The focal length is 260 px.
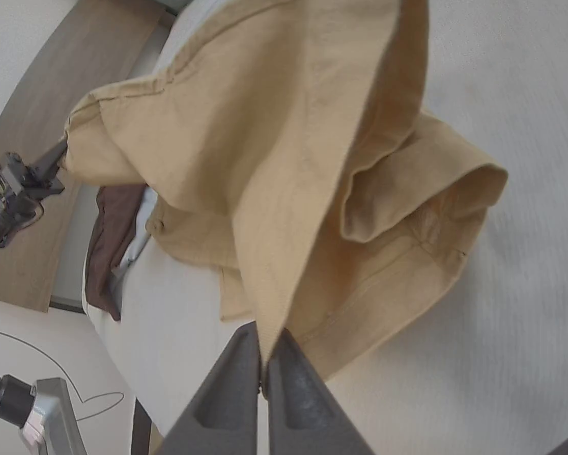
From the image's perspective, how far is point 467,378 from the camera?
9.9 centimetres

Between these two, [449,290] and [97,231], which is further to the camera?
[97,231]

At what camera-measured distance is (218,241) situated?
250mm

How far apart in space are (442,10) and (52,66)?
1.234 meters

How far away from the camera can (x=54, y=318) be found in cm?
69.2

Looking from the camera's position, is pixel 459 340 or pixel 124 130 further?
pixel 124 130

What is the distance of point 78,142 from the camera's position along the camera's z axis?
0.255 metres

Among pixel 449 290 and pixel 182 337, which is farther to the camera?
pixel 182 337

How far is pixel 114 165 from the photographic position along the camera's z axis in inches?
9.88

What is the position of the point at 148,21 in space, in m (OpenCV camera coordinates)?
(-0.653, -0.986, 0.934)

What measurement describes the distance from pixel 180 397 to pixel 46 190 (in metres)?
0.331

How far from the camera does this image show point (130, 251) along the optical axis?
0.422m

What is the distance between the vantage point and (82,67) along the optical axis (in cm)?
75.4

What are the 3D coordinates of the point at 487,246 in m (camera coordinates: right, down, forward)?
(0.094, 0.011, 0.106)

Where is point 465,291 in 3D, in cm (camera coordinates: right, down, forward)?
(8.4, 3.2, 11.0)

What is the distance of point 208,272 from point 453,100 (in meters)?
0.247

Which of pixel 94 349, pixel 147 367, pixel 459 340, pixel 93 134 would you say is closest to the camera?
pixel 459 340

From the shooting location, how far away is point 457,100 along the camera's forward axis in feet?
0.412

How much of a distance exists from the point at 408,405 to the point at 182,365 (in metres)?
0.220

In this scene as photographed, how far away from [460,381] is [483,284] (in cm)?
4.5

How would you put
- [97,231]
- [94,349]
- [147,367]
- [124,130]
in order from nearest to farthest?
1. [124,130]
2. [147,367]
3. [97,231]
4. [94,349]

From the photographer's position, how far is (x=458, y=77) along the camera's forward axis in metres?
0.125

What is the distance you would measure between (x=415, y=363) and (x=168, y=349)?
0.854ft
